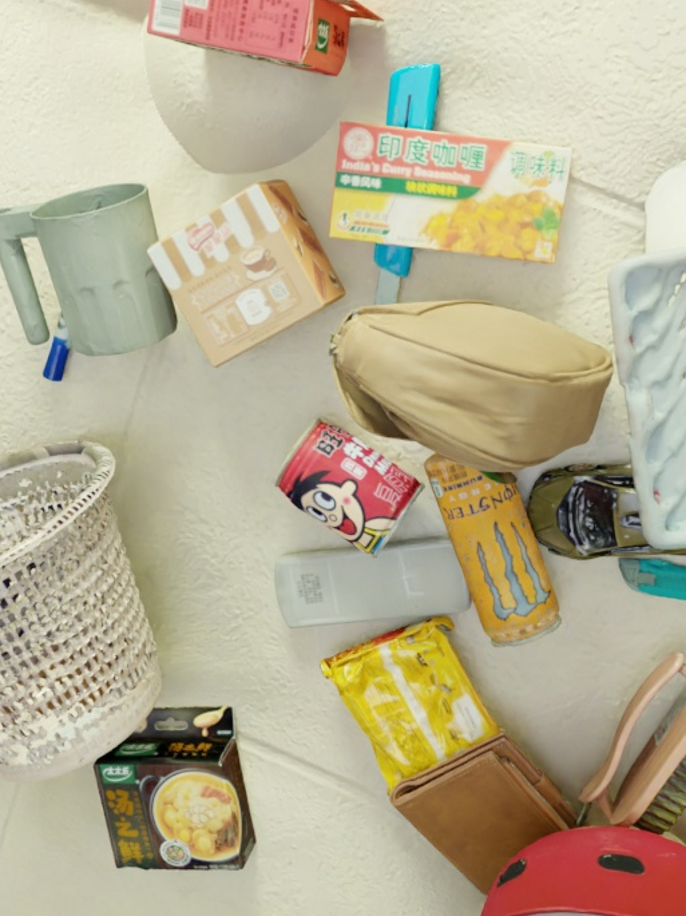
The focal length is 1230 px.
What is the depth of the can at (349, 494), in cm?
89.3
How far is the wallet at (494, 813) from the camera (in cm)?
93.6
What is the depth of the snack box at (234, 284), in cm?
86.1
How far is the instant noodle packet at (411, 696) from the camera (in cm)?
94.0
